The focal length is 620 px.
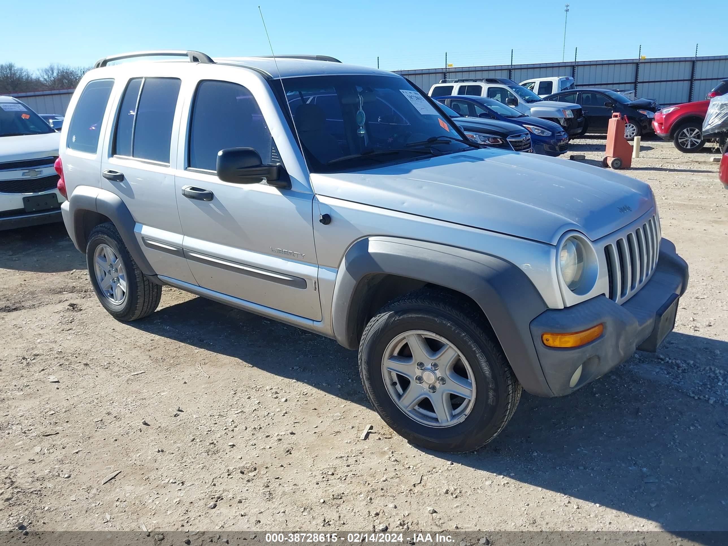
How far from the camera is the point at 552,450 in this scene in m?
3.27

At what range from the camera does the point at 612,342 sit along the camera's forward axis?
9.43 ft

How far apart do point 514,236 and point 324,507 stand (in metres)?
1.52

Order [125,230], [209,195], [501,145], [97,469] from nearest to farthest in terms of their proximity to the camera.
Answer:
[97,469] → [209,195] → [125,230] → [501,145]

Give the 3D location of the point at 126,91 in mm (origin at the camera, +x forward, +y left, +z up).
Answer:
(4637, 1763, 1347)

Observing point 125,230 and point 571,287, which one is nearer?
point 571,287

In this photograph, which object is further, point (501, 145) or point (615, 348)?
point (501, 145)

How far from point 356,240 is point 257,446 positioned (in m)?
1.25

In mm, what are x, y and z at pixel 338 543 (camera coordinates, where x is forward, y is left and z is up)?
(2688, 110, -1166)

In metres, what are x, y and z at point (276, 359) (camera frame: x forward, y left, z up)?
(4.45, 0.62, -0.62)

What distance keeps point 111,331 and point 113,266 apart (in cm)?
53

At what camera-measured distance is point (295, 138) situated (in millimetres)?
3533

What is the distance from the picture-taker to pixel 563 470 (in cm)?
310

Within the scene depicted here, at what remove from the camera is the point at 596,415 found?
357cm

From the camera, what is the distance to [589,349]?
9.14ft

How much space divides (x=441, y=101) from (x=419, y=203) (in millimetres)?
11427

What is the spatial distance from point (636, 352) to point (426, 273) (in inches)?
85.3

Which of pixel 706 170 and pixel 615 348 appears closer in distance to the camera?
pixel 615 348

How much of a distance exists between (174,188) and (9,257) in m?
4.50

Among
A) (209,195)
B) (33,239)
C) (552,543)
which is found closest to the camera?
(552,543)

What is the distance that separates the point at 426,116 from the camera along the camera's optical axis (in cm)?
434

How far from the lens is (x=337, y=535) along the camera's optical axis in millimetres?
2732

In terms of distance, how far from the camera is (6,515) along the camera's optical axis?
294 cm
